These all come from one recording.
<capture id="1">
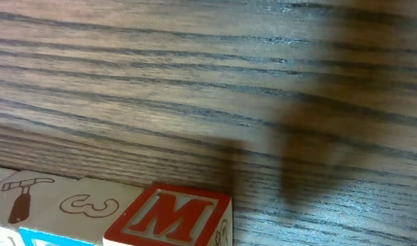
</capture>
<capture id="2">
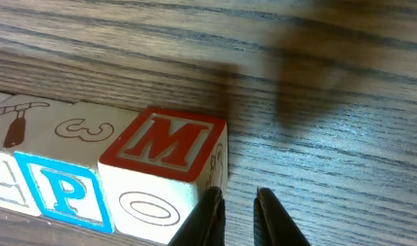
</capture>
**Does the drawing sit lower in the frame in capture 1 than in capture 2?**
Yes.

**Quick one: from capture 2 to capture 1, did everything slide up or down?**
Down.

